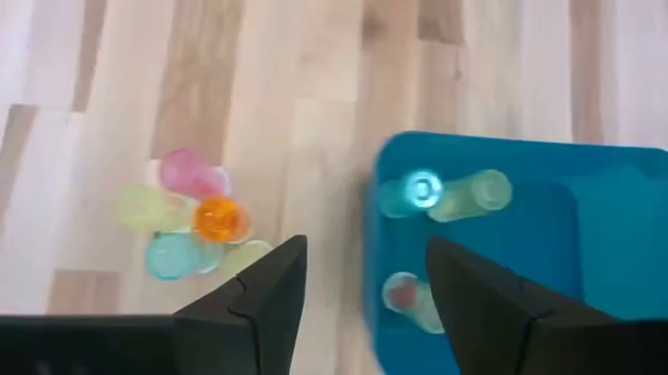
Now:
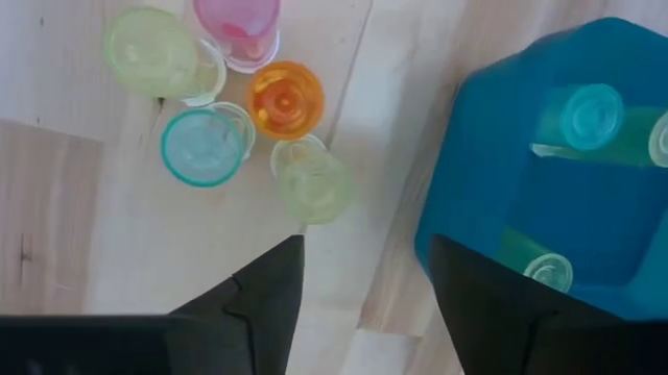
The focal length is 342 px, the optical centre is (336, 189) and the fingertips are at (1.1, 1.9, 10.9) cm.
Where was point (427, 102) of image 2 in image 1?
[343, 202]
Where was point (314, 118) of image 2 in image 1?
[240, 226]
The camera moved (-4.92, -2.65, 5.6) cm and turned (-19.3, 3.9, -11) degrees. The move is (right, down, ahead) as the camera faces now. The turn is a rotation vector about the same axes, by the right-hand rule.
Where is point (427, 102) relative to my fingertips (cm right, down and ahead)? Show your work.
Same point in image 1: (343, 202)
Lens distortion: small
Without the rotation = (343, 202) rotated by (19.3, -3.9, 11) degrees = (328, 83)
Disparity in x = 328 − 427 = -99 px
Pixels from centre = 328 − 336 = -8 px
Depth = (focal length × move right − pixels from centre × move ahead) / disparity = (342 × (-4.92) − (-8) × 5.6) / (-99) = (-1682.64 − (-44.8)) / (-99) = -1637.84 / (-99) = 16.5 cm
Right of the camera = (x − centre x) × depth / focal length = (427 − 336) × 16.5 / 342 = 4.4 cm
Down from the camera = (y − centre y) × depth / focal length = (102 − 189) × 16.5 / 342 = -4.2 cm
Offset = (right, down, depth) − fingertips = (4.4, -4.2, 16.5) − (1.1, 1.9, 10.9) = (3.3, -6.1, 5.6) cm
Between the fingers? no
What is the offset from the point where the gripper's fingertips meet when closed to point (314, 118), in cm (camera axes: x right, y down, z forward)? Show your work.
Same point in image 1: (240, 226)
Lens distortion: small
Without the rotation = (240, 226) rotated by (19.3, -3.9, 11) degrees = (217, 87)
Disparity in x = 217 − 314 = -97 px
Pixels from centre = 217 − 336 = -119 px
Depth = (focal length × move right − pixels from centre × move ahead) / disparity = (342 × (-4.92) − (-119) × 5.6) / (-97) = (-1682.64 − (-666.4)) / (-97) = -1016.24 / (-97) = 10.5 cm
Right of the camera = (x − centre x) × depth / focal length = (314 − 336) × 10.5 / 342 = -0.7 cm
Down from the camera = (y − centre y) × depth / focal length = (118 − 189) × 10.5 / 342 = -2.2 cm
Offset = (right, down, depth) − fingertips = (-0.7, -2.2, 10.5) − (1.1, 1.9, 10.9) = (-1.8, -4.1, -0.4) cm
Between the fingers? no
